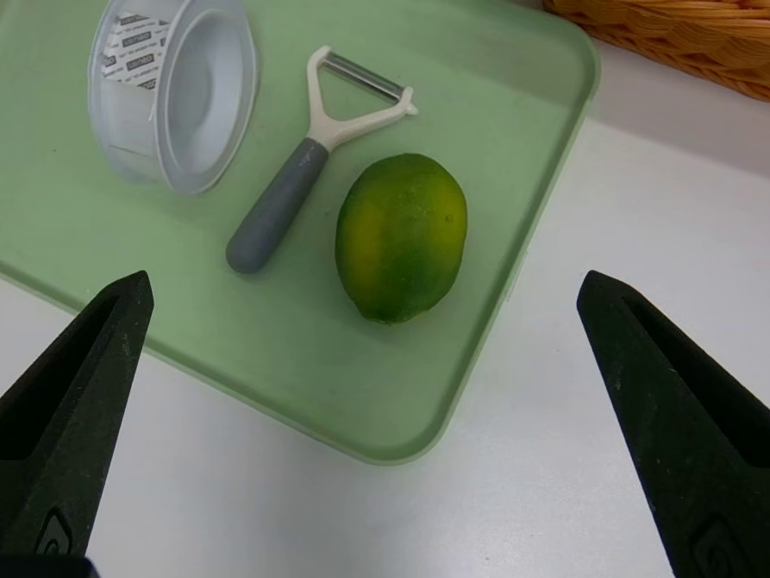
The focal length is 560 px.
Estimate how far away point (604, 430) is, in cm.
28.8
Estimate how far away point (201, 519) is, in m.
0.31
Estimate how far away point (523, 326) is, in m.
0.30
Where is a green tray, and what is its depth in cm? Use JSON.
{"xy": [9, 192], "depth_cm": 36.0}
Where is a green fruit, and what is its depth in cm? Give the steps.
Pixel: (403, 210)
Endpoints: (387, 324), (413, 154)
Size in the image = √((413 − 387)² + (324 − 154)²) = 172 px
True size ≈ 8.2 cm
Depth = focal length × true size ÷ size in the image = 560 × 8.2 ÷ 172 = 26.7 cm
